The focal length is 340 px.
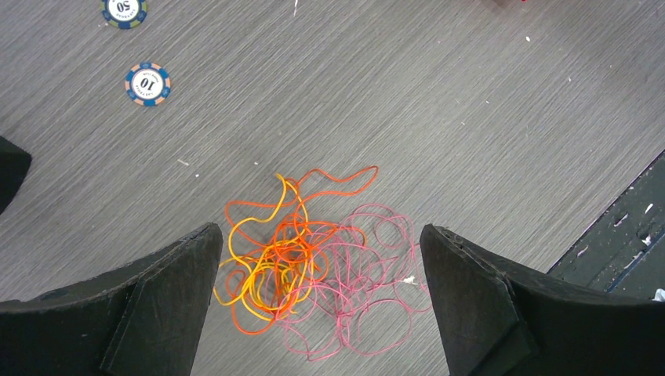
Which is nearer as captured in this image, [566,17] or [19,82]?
[19,82]

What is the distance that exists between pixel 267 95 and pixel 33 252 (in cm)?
25.6

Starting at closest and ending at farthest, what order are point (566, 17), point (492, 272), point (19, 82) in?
point (492, 272) → point (19, 82) → point (566, 17)

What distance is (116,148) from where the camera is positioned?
12.21 inches

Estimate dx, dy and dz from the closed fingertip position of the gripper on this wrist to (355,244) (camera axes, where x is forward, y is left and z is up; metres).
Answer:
(0.182, -0.026, -0.036)

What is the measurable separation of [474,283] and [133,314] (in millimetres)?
89

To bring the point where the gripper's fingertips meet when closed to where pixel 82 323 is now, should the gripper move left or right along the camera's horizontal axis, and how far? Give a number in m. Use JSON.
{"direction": "left", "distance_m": 0.043}

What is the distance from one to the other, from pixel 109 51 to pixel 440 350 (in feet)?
1.41

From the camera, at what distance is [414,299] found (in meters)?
0.34

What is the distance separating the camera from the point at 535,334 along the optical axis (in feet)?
0.23

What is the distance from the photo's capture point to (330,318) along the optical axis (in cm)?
32.9

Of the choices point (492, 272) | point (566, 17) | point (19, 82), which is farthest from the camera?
point (566, 17)

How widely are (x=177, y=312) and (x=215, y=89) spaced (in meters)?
0.26

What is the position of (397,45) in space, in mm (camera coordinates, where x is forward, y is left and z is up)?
(336, -64, 143)

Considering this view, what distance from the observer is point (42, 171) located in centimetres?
30.4

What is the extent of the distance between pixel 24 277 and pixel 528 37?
21.21 inches

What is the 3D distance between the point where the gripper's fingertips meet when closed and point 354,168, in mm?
188

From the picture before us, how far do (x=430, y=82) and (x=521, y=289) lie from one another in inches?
11.76

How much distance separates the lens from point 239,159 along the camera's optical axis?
32.1cm

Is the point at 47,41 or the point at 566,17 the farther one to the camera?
the point at 566,17

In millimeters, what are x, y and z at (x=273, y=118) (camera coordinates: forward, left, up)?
(324, 57, 67)

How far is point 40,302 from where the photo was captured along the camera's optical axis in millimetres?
65

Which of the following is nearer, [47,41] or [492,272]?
[492,272]

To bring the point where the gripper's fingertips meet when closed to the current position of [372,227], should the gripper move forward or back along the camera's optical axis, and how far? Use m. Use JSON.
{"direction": "forward", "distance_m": 0.184}

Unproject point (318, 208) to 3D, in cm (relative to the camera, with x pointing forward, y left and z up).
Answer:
(32.8, 1.3, -1.9)

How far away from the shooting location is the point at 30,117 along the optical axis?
30.3 cm

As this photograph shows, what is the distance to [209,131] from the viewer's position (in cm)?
31.8
